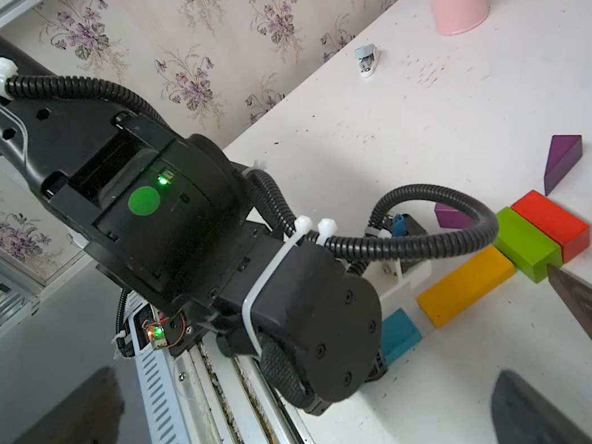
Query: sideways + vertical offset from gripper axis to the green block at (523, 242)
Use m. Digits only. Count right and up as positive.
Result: [0.204, -0.117]
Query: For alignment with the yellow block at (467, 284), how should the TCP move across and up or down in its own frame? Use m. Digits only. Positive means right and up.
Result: [0.160, -0.159]
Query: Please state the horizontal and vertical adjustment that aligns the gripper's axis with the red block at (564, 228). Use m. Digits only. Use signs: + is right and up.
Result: [0.236, -0.102]
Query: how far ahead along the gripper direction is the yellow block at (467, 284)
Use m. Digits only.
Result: 0.218
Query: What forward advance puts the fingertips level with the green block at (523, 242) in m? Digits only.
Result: 0.223
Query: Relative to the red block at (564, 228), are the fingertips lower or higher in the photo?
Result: lower
